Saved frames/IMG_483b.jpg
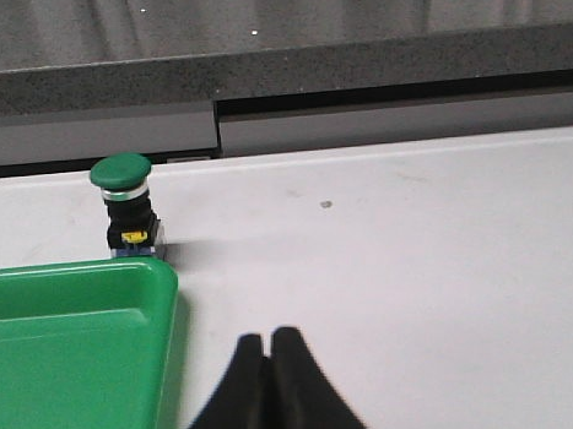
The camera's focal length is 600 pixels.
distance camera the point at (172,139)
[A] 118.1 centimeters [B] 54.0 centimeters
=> B
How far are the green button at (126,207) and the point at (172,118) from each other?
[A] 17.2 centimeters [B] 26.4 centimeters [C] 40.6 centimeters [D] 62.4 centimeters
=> A
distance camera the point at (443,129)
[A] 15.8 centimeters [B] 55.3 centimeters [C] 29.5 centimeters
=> B
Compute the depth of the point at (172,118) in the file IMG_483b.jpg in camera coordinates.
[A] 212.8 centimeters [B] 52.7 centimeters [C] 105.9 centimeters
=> B
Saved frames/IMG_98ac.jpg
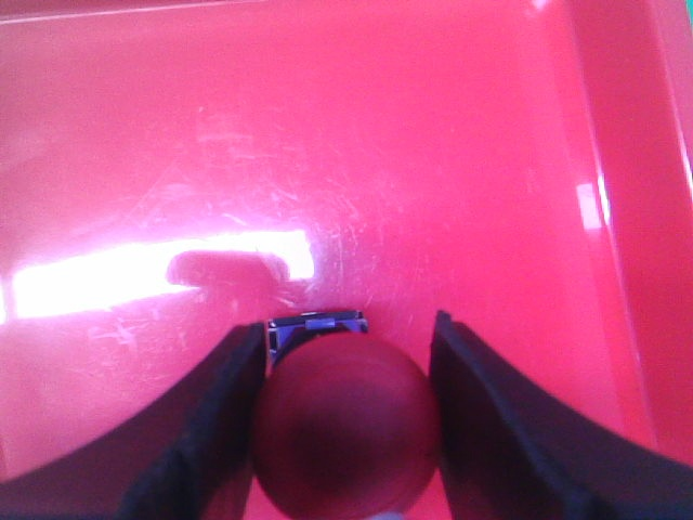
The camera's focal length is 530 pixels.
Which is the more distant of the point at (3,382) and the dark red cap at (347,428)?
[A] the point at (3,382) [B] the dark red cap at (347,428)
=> A
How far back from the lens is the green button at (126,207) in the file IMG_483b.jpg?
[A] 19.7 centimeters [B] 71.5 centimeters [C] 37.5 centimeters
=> C
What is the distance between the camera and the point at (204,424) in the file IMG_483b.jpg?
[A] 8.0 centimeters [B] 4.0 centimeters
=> A
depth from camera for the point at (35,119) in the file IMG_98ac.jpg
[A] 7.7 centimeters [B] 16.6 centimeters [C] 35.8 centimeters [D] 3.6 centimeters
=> B
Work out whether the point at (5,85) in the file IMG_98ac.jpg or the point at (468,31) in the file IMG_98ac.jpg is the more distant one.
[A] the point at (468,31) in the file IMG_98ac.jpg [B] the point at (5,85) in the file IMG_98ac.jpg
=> A
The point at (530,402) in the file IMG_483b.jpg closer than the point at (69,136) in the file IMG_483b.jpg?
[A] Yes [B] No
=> A
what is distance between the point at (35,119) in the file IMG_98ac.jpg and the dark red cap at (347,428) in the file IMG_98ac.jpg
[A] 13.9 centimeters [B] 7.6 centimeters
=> A
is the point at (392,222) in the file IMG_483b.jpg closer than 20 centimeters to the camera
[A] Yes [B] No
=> B
